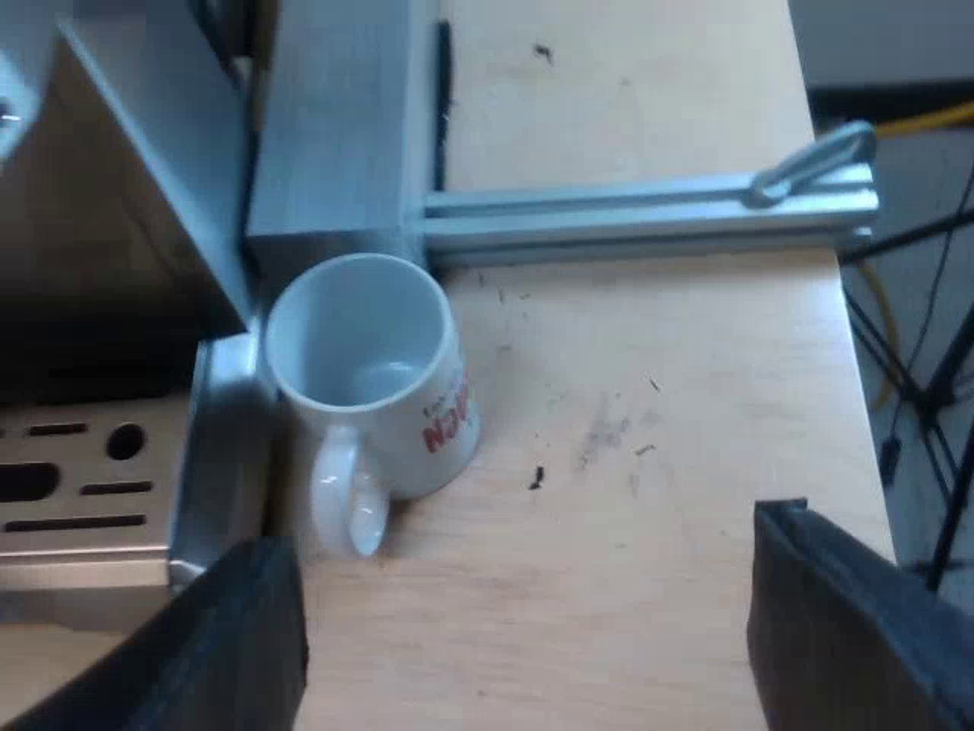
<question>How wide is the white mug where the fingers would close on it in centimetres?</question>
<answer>7.7 centimetres</answer>
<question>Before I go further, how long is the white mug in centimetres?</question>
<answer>12.1 centimetres</answer>
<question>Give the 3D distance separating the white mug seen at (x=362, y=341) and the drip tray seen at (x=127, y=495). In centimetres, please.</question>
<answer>12.7 centimetres</answer>
